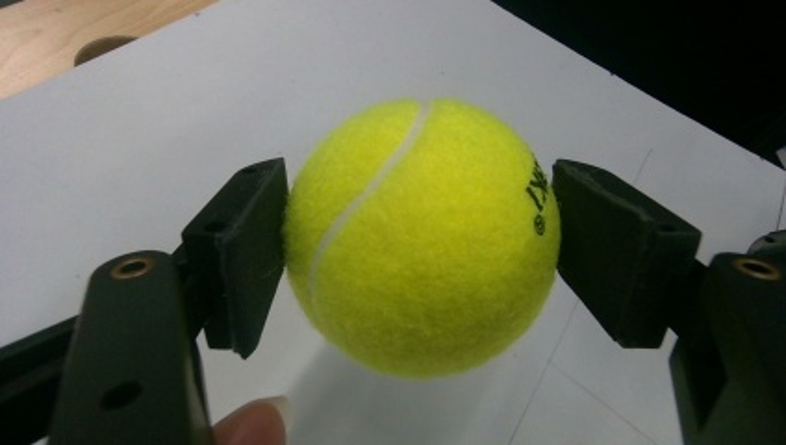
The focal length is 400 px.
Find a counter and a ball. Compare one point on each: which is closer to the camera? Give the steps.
Counter: at (128, 147), depth ≈ 20.9 cm
Ball: at (421, 238), depth ≈ 8.2 cm
Depths: 8.2 < 20.9
Answer: ball
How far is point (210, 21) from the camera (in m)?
0.270
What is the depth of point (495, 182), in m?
0.087
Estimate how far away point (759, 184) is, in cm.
28.5
